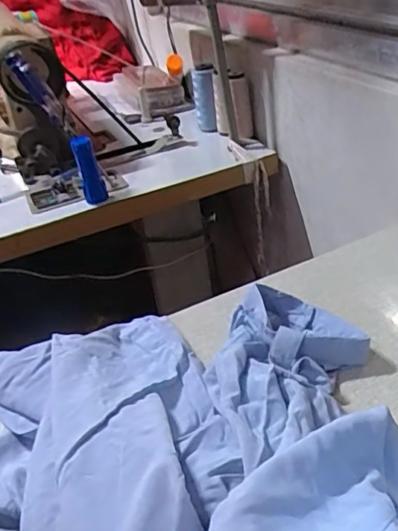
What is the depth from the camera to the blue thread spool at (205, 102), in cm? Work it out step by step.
Opposite edges: (202, 63), (205, 132)
Real size across the view ≈ 12.5 cm
Apparent size = √((205 − 202)² + (132 − 63)²) = 69 px
Focal length ≈ 520 px
Depth = focal length × real size / apparent size = 520 × 12.5 / 69 = 94.2 cm
